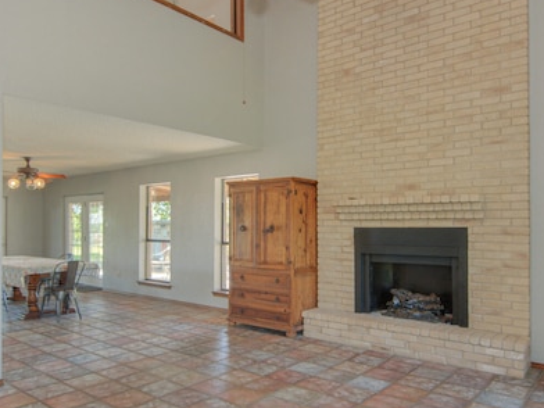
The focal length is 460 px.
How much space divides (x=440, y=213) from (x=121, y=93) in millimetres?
3393

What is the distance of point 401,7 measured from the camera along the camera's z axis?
201 inches

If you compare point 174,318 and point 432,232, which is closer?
point 432,232

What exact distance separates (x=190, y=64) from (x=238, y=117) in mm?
952

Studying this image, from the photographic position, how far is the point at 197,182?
23.7ft

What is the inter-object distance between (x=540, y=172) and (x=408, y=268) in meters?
1.67

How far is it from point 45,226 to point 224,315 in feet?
20.1

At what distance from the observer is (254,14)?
20.4 feet

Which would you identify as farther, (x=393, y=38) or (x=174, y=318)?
(x=174, y=318)

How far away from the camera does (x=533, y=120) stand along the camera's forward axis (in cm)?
431

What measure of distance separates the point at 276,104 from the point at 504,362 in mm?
4002

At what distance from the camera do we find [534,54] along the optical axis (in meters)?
4.34

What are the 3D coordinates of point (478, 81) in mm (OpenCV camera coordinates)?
(1985, -1177, 4583)

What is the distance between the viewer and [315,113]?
5.81m

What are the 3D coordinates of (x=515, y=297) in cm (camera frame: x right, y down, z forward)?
(225, 87, 428)

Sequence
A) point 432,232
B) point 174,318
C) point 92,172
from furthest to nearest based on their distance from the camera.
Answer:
point 92,172, point 174,318, point 432,232

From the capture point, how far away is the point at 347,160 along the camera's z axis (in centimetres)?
542

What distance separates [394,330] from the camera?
4577 millimetres

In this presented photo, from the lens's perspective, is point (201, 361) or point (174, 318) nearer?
point (201, 361)

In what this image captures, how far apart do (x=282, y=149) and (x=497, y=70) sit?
8.67ft

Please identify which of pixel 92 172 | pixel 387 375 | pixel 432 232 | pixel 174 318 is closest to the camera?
pixel 387 375

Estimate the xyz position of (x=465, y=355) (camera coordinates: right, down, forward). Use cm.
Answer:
(177, 140, 419)

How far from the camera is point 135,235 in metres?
8.28
